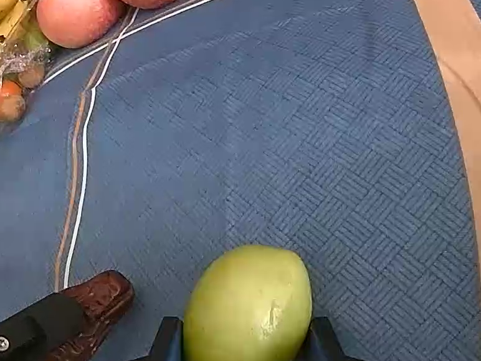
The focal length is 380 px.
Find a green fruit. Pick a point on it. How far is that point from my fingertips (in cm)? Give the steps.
Where the fingertips would meet: pixel (245, 335), depth: about 12.9 cm
Green fruit: pixel (248, 312), depth: about 10.3 cm
Ahead = object depth - fingertip depth = 10.3 - 12.9 = -2.6 cm
Right of the fingertips: about 0.1 cm
Down from the fingertips: about -1.4 cm
Total distance = sqrt(ahead^2 + right^2 + down^2) = sqrt((-2.6)^2 + 0.1^2 + (-1.4)^2) = 3.0 cm
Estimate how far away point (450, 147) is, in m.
0.113
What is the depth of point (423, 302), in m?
0.107
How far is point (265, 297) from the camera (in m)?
0.105
